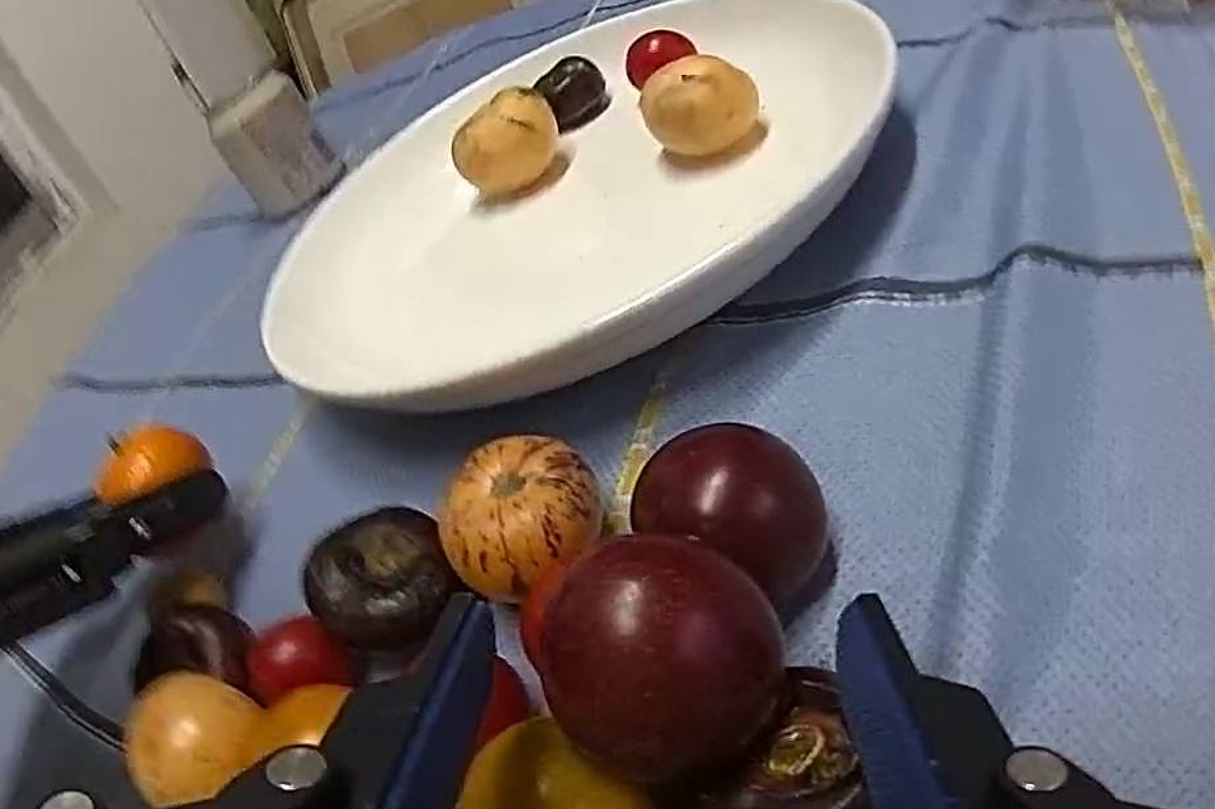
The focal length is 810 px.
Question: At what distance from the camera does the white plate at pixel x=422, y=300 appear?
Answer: around 30.8 cm

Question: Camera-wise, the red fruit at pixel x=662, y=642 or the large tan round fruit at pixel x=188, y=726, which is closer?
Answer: the red fruit

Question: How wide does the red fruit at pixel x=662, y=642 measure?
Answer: around 3.7 cm

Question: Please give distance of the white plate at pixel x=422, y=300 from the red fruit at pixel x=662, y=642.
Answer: around 22.8 cm

